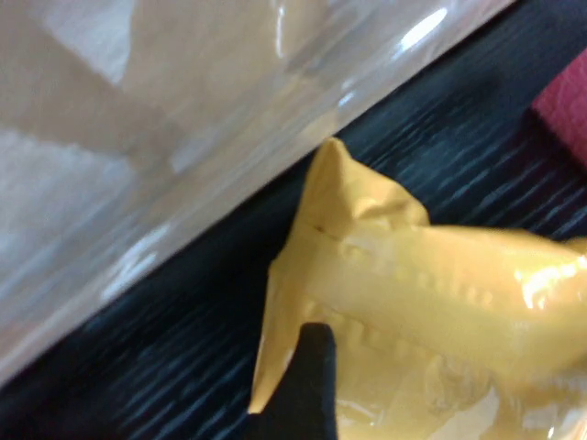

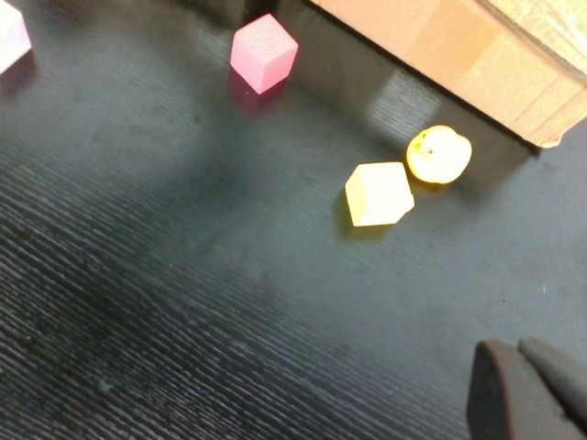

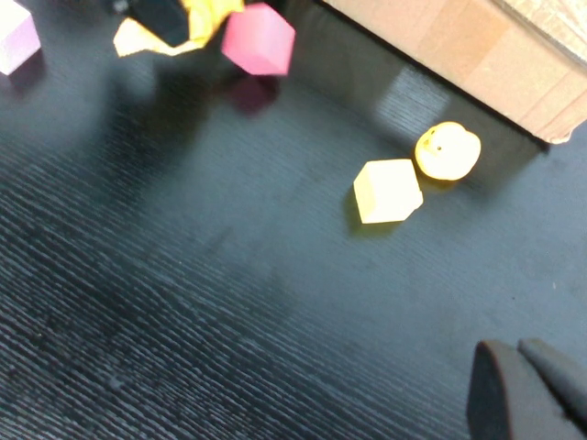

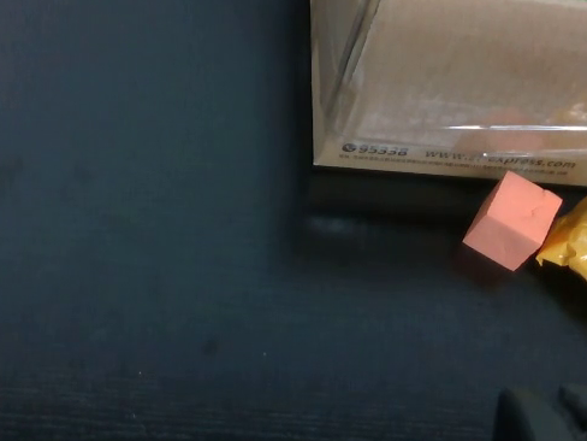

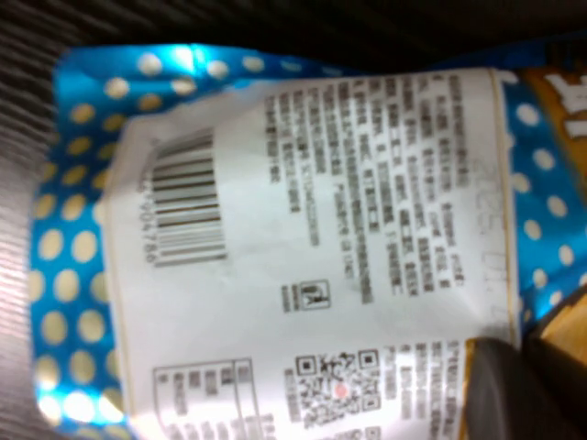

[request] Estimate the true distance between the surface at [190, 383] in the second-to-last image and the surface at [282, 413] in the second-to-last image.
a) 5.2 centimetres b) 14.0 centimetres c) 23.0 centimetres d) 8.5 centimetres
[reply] a
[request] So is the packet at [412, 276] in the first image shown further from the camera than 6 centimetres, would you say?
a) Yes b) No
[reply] a
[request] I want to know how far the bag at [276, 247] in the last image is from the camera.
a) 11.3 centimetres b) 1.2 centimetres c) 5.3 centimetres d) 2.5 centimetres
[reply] a
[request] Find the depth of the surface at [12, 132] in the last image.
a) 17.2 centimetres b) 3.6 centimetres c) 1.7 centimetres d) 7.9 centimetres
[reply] a
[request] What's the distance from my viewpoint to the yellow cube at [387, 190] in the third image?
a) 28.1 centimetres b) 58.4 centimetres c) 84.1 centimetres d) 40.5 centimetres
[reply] d
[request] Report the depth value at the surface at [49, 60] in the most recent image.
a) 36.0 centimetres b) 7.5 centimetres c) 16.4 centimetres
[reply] c
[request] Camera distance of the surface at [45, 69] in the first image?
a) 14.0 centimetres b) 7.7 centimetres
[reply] a
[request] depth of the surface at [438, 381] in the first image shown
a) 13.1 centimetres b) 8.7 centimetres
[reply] a
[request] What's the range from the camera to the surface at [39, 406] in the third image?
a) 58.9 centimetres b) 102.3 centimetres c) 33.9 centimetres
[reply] c
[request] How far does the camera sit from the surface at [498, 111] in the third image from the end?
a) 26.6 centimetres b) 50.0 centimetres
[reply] b
